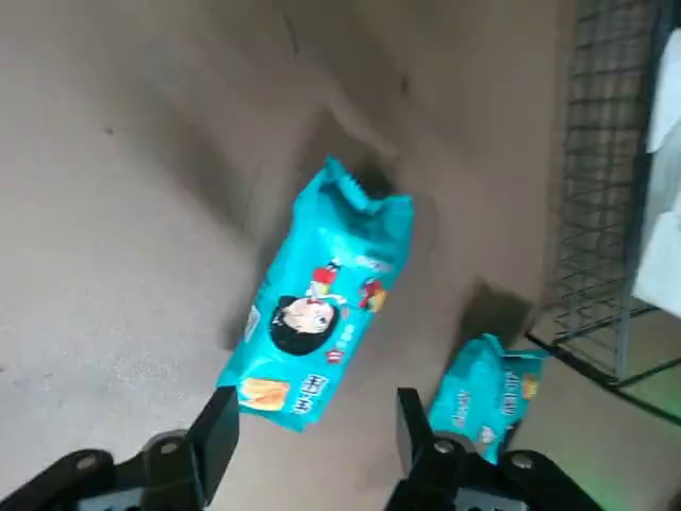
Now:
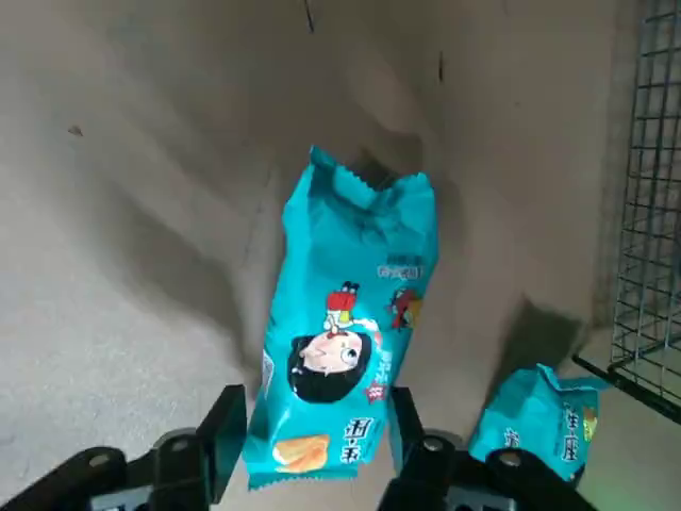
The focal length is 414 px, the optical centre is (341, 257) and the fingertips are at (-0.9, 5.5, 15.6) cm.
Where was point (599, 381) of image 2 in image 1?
[542, 352]
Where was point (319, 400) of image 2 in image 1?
[288, 351]
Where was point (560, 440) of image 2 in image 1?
[500, 397]
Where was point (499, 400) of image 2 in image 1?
[456, 366]
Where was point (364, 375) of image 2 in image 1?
[328, 340]
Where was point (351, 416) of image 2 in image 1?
[310, 372]
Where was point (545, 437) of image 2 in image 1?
[487, 394]
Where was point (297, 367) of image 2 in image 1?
[278, 320]
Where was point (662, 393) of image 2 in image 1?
[592, 362]
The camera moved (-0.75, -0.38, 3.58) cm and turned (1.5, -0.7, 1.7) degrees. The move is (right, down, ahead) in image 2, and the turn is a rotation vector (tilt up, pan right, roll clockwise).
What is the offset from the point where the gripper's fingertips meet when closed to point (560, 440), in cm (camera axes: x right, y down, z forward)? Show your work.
Match in image 1: (500, 397)
Lens distortion: small
Corrected for the turn = (500, 397) rotated by (-1.5, 0.7, -1.7) degrees = (512, 405)
Shift in x = 512 - 560 = -48 px
Pixels from centre = 512 - 341 = 171 px
Depth = (focal length · move right - pixels from centre · move ahead) / shift = (414 · (-0.75) - 171 · 3.58) / (-48) = (-310.5 - 612.18) / (-48) = -922.68 / (-48) = 19.2 cm
Right of the camera ≈ 10.3 cm
Down from the camera ≈ 8.6 cm
From the fingertips = (right, down, depth) - fingertips = (10.3, 8.6, 19.2) - (-0.9, 5.5, 15.6) = (11.2, 3.1, 3.6) cm
Would the fingertips close on that exact spot? no
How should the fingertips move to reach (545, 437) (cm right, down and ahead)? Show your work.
Match in image 1: (487, 394)
Lens distortion: small
Corrected for the turn = (487, 394) rotated by (-1.5, 0.7, -1.7) degrees = (498, 402)
Shift in x = 498 - 545 = -47 px
Pixels from centre = 498 - 341 = 157 px
Depth = (focal length · move right - pixels from centre · move ahead) / shift = (414 · (-0.75) - 157 · 3.58) / (-47) = (-310.5 - 562.06) / (-47) = -872.56 / (-47) = 18.6 cm
Right of the camera ≈ 9.3 cm
Down from the camera ≈ 8.2 cm
From the fingertips = (right, down, depth) - fingertips = (9.3, 8.2, 18.6) - (-0.9, 5.5, 15.6) = (10.2, 2.7, 3.0) cm
Would the fingertips close on that exact spot? no
